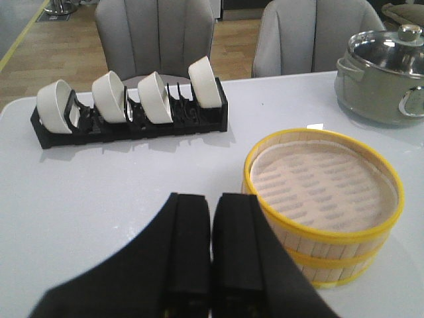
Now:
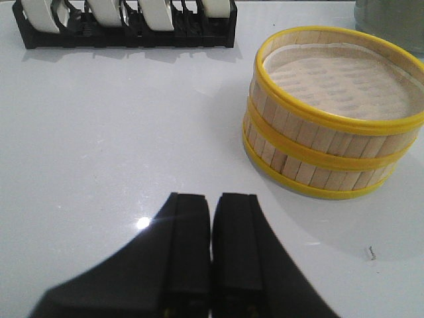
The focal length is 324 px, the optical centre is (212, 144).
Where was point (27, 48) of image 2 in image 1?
[43, 148]
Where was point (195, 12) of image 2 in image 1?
[190, 99]
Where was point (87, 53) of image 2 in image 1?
[97, 149]
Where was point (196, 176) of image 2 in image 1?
hidden
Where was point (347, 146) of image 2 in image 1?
[327, 251]
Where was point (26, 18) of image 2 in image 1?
[41, 124]
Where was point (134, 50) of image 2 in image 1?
[138, 142]
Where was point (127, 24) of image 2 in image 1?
[131, 118]
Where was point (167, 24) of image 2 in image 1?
[166, 117]
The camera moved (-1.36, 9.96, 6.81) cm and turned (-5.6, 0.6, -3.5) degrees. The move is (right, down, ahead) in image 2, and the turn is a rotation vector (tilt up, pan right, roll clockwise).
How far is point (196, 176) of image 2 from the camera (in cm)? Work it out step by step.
Match in image 1: hidden, so can't triangulate
Depth by eye ~ 42.8 cm
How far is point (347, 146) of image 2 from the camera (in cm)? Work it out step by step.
Match in image 1: (327, 251)
Lens distortion: small
Without the rotation = (327, 251) rotated by (5.6, -0.6, 3.5) degrees = (314, 223)
Disparity in y = 223 - 146 = 77 px
Pixels from centre = 223 - 144 = 79 px
Depth = (focal length * move down - pixels from centre * move ahead) / disparity = (324 * 9.96 - 79 * 6.81) / 77 = (3227.04 - 537.99) / 77 = 2689.05 / 77 = 34.9 cm
